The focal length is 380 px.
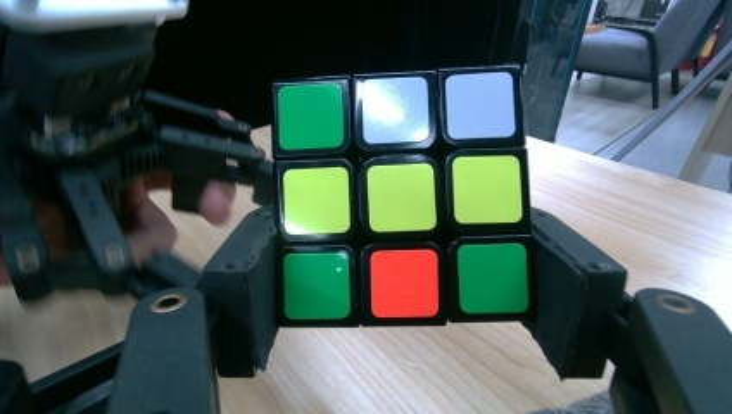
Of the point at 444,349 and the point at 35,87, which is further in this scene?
the point at 444,349

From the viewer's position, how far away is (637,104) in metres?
2.771

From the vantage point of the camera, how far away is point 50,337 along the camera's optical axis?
0.794ft

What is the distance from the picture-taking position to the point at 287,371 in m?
0.218

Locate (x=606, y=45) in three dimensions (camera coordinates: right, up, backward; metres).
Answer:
(1.760, 1.179, -2.693)

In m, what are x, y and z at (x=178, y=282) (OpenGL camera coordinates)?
(-0.065, -0.026, -0.130)

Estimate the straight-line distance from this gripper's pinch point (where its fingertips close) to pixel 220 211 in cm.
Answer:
11.4

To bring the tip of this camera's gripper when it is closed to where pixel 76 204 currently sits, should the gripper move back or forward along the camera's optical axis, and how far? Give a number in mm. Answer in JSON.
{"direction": "forward", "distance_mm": 19}

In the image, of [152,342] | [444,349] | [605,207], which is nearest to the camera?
[152,342]

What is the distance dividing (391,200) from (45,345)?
0.272 m

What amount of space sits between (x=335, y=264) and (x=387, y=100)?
0.039 m

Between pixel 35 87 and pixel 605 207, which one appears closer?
pixel 35 87

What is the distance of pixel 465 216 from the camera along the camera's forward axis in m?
0.084

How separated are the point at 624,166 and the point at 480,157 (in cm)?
45.3

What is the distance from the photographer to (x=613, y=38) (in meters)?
2.659

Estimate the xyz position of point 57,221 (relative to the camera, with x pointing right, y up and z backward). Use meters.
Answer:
(-0.123, -0.005, -0.150)

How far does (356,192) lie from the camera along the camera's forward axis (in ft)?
0.283

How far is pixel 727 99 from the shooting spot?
1.177 m

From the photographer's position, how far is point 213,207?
0.189m

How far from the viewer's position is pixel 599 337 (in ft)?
0.231

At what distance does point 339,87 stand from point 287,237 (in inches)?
1.44

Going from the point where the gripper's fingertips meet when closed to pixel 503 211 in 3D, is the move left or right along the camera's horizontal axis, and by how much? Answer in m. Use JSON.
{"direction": "right", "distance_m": 0.022}

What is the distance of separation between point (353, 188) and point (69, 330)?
0.264 metres

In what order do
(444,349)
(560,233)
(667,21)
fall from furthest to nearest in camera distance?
(667,21) → (444,349) → (560,233)

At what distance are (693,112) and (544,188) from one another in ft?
9.001

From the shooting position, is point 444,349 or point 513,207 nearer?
point 513,207

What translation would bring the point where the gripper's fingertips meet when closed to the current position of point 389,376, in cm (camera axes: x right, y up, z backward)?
(0.5, -8.9, -10.2)
